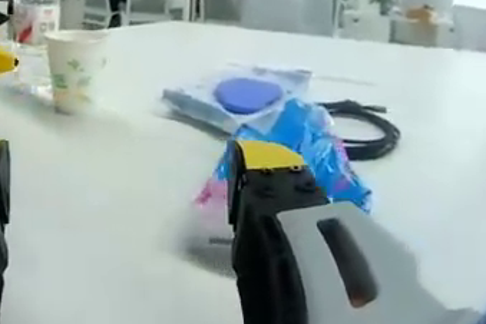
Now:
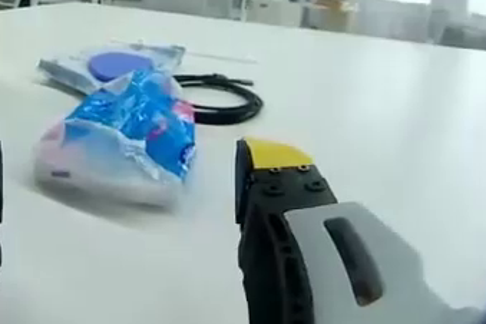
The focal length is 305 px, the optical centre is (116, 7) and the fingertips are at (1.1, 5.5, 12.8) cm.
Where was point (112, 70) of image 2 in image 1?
[246, 101]
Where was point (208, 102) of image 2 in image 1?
[349, 134]
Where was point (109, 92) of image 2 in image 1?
[254, 129]
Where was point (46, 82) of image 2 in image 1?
[171, 115]
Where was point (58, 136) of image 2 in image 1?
[214, 195]
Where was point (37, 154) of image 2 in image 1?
[191, 216]
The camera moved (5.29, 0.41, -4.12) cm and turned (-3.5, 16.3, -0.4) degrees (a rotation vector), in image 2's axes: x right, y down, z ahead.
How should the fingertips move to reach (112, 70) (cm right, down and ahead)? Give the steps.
Same point in image 1: (246, 101)
Lens distortion: too large to triangulate
Estimated depth ≈ 38.9 cm
Right of the camera ≈ -0.5 cm
Down from the camera ≈ 8.2 cm
Offset = (right, down, depth) - fingertips = (-0.5, 8.2, 38.9) - (1.1, 5.5, 12.8) = (-1.6, 2.7, 26.1) cm
Between the fingers? no
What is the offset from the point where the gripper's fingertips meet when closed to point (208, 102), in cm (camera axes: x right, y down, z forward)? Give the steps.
Same point in image 1: (349, 134)
Lens distortion: too large to triangulate
Estimated depth ≈ 33.5 cm
Right of the camera ≈ 10.9 cm
Down from the camera ≈ 11.2 cm
Offset = (right, down, depth) - fingertips = (10.9, 11.2, 33.5) - (1.1, 5.5, 12.8) = (9.8, 5.7, 20.7) cm
Between the fingers? no
